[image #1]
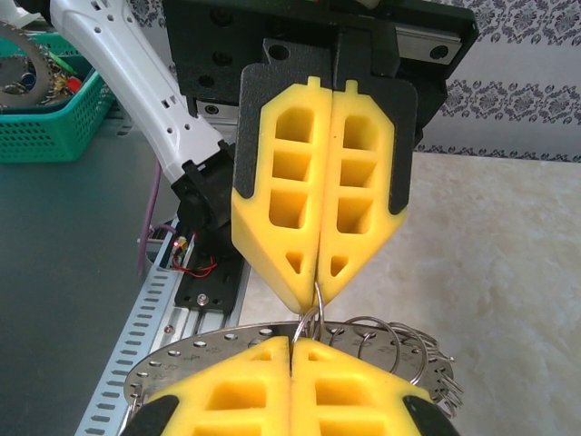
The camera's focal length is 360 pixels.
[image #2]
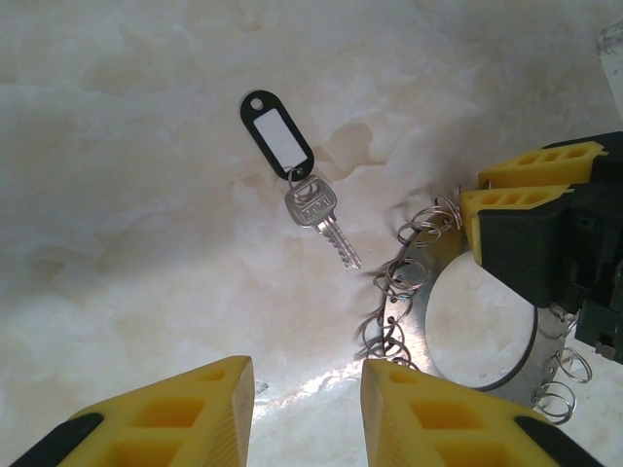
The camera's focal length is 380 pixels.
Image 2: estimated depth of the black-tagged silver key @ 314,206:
7.8 in.
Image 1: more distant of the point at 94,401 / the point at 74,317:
The point at 74,317.
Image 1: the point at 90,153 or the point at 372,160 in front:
The point at 372,160.
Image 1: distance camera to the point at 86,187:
22.3 in.
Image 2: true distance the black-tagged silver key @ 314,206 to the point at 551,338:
7.3 in.
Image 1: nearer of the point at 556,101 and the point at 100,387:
The point at 100,387.
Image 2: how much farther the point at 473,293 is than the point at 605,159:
2.4 in.
